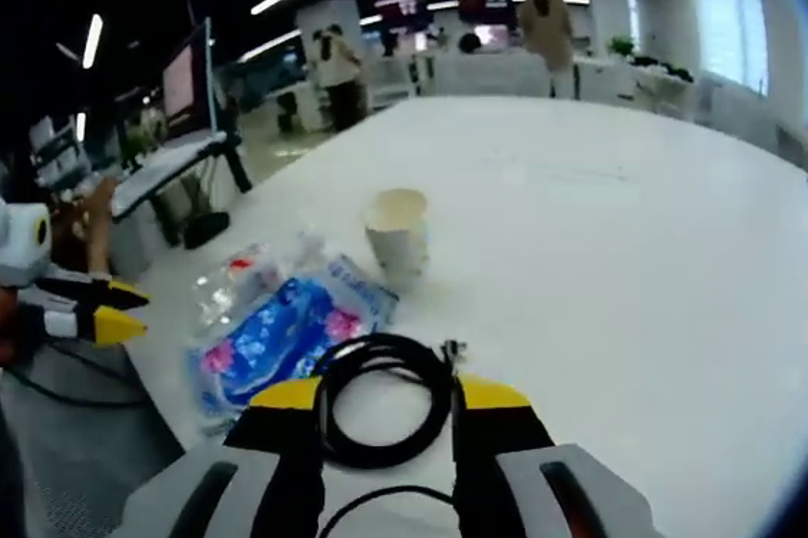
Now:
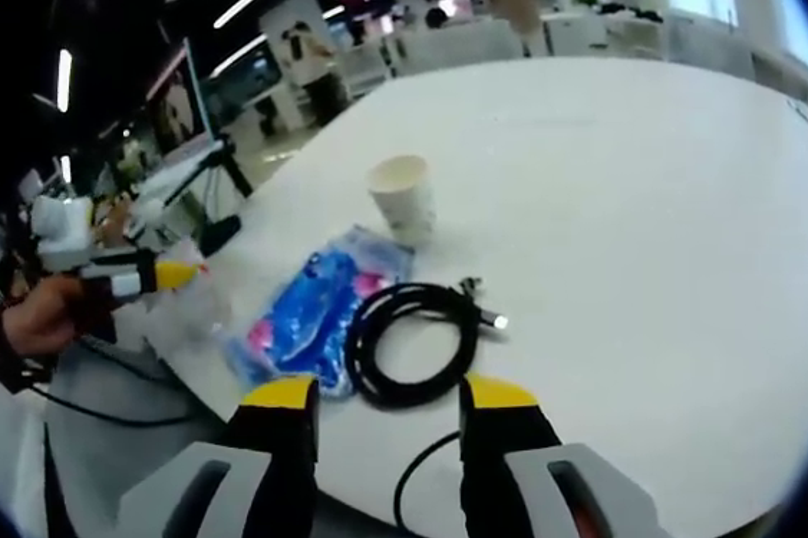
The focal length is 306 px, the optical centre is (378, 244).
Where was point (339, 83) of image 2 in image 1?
[362, 92]
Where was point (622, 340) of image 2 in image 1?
[603, 436]
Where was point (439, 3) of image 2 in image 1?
[476, 29]
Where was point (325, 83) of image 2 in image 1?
[347, 89]
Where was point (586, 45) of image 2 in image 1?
[614, 94]
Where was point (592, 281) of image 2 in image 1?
[585, 365]
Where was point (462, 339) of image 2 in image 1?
[433, 406]
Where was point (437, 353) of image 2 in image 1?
[404, 418]
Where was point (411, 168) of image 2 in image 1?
[409, 208]
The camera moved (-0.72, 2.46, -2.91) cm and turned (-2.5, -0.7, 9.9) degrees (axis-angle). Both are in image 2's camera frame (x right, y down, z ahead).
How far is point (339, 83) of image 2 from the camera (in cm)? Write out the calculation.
Same point in image 1: (362, 92)
Lens distortion: too large to triangulate
Depth by eye ≈ 301.7 cm
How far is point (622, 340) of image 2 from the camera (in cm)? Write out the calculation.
Same point in image 1: (603, 436)
Lens distortion: too large to triangulate
Depth by eye ≈ 16.3 cm
